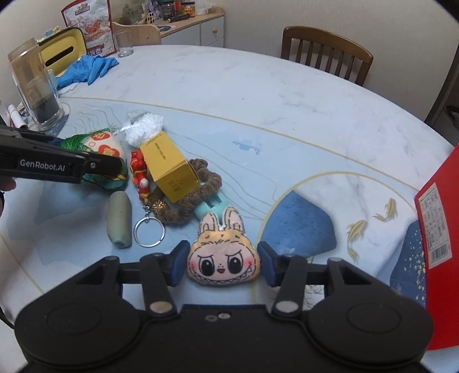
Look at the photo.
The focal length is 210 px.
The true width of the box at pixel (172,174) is 3.0 centimetres.
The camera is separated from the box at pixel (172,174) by 16.4 centimetres.
